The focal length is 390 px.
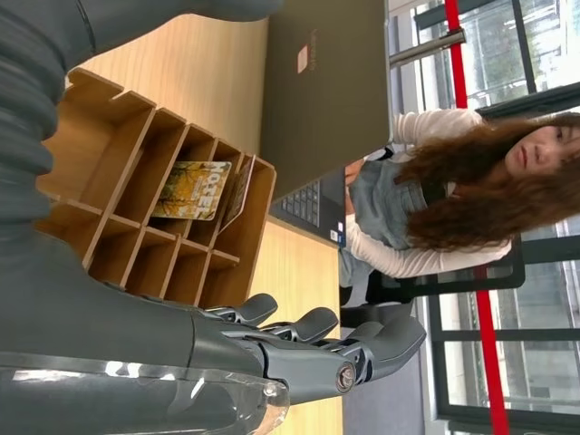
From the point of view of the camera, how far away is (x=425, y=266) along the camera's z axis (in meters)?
1.040

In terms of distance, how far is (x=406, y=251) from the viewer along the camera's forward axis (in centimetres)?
104.1

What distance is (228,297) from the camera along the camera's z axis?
1.040ft

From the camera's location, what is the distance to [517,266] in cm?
111.7
